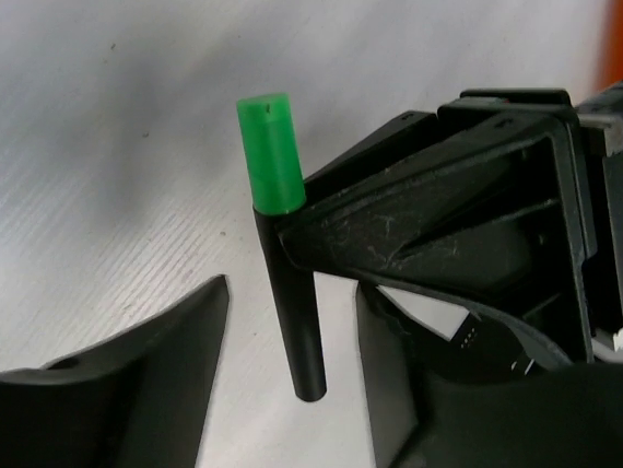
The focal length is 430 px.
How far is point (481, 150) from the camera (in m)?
0.12
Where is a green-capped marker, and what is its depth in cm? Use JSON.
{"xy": [266, 114], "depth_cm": 11.2}
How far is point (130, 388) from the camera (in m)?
0.07
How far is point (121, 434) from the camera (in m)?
0.06
